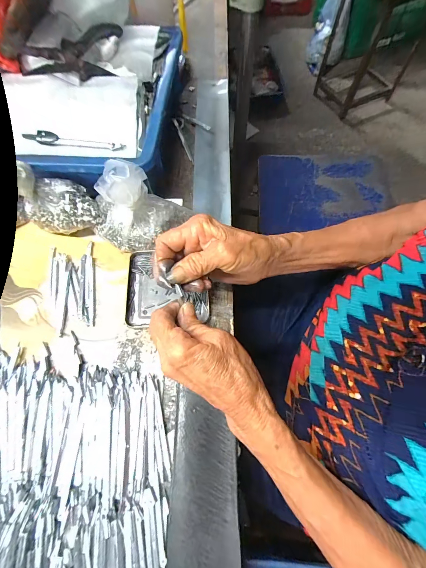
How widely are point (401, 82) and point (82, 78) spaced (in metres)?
1.638

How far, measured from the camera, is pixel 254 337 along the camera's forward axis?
39.9 centimetres

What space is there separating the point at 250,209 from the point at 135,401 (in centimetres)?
96.7

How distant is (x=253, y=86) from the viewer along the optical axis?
4.503 ft

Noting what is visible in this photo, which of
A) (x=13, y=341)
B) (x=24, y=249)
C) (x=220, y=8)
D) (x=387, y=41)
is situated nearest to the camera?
(x=13, y=341)

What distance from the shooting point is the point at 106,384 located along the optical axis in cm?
26.5

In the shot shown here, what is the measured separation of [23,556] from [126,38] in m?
0.573

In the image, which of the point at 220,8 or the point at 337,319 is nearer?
the point at 337,319

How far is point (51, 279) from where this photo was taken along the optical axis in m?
0.332

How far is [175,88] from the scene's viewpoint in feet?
1.461

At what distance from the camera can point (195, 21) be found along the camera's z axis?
0.566 m

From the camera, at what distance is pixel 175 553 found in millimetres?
217

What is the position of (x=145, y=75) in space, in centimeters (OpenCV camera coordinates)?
(-9.5, -29.3, 36.6)

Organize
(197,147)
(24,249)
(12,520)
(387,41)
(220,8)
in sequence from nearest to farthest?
1. (12,520)
2. (24,249)
3. (197,147)
4. (220,8)
5. (387,41)

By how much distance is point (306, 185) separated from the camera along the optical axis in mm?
1030

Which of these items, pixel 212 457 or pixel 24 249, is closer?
pixel 212 457

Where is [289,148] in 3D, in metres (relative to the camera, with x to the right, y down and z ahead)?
(0.388, -0.687, 1.318)

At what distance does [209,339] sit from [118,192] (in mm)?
165

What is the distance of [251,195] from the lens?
1153 mm

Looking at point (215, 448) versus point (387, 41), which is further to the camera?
point (387, 41)

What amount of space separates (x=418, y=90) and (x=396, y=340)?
175.5 cm

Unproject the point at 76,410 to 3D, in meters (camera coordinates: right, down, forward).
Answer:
(-0.135, 0.125, 0.259)

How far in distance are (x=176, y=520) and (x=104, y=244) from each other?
12.06 inches
